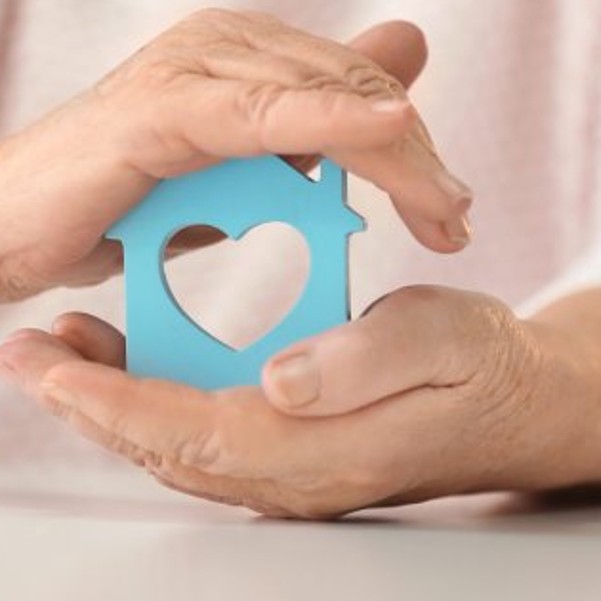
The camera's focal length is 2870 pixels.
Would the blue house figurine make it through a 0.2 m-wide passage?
Yep
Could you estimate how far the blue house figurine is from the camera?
0.873 m
